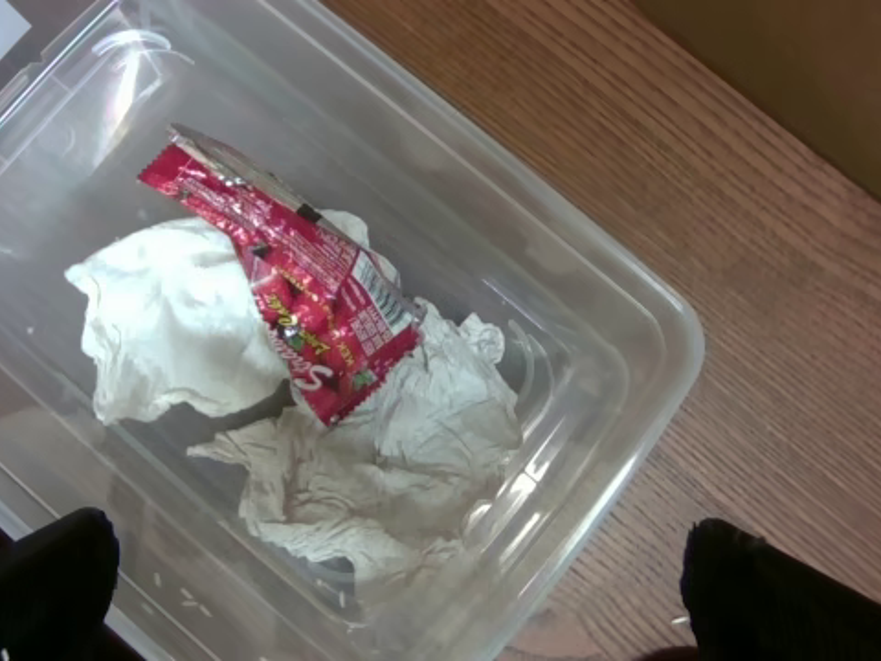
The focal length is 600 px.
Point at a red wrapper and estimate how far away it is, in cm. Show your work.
Position in the image: (340, 318)
Edges: (173, 129), (382, 380)
Span in the image = sqrt((382 - 173)^2 + (380 - 129)^2) = 327 px
True span ≈ 13.1 cm
Distance from the camera = focal length * true span / span in the image = 600 * 13.1 / 327 = 24.0 cm
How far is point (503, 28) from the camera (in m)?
0.30
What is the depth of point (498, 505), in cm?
27.7
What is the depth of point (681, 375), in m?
0.18
